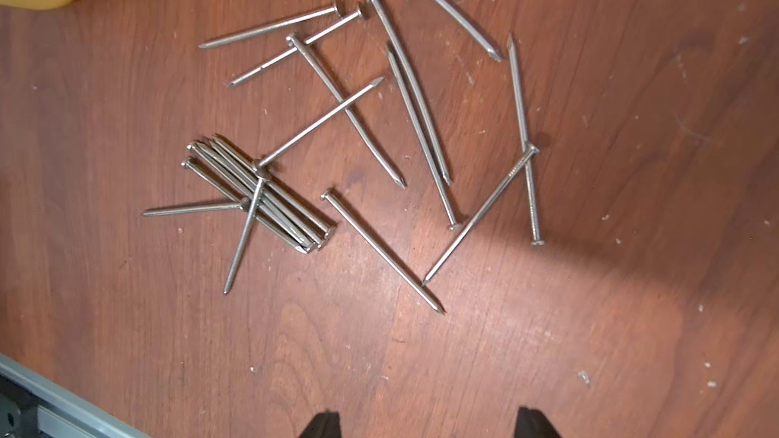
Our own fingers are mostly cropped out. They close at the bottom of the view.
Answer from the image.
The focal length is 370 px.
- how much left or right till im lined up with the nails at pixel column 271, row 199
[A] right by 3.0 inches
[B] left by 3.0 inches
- [B]
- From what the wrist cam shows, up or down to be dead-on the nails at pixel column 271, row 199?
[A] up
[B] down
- [A]
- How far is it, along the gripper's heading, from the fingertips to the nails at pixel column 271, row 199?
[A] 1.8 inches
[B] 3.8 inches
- [B]
